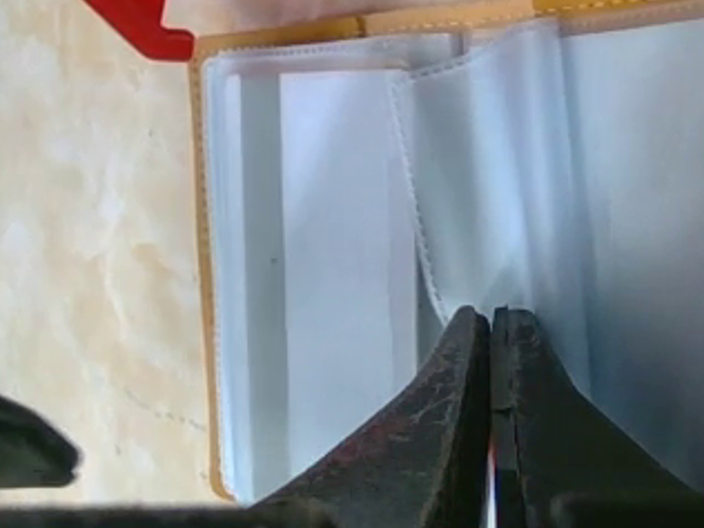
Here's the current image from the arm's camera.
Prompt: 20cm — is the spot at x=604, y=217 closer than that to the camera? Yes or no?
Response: Yes.

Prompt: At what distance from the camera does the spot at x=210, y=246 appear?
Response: 21.4cm.

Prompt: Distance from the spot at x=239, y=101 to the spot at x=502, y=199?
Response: 6.9cm.

